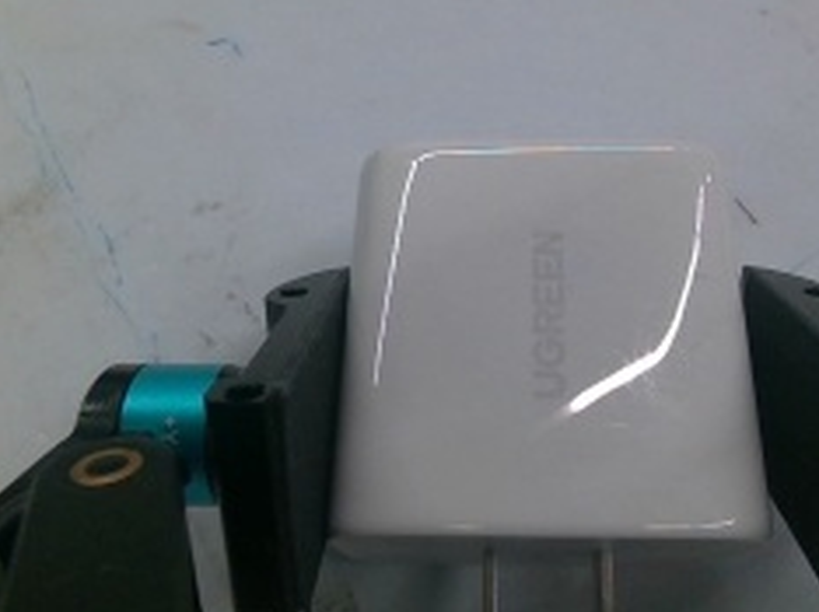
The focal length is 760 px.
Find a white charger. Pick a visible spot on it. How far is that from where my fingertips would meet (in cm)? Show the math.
Where the fingertips would meet: pixel (547, 331), depth ≈ 11.2 cm
White charger: pixel (547, 414), depth ≈ 8.0 cm
Forward = object depth - fingertip depth = 8.0 - 11.2 = -3.2 cm
Right of the fingertips ≈ -0.3 cm
Down from the fingertips ≈ 0.8 cm
Distance = sqrt(forward^2 + right^2 + down^2) = sqrt((-3.2)^2 + (-0.3)^2 + 0.8^2) = 3.3 cm
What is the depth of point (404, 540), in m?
0.08
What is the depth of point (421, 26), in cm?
13.9
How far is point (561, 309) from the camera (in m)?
0.08
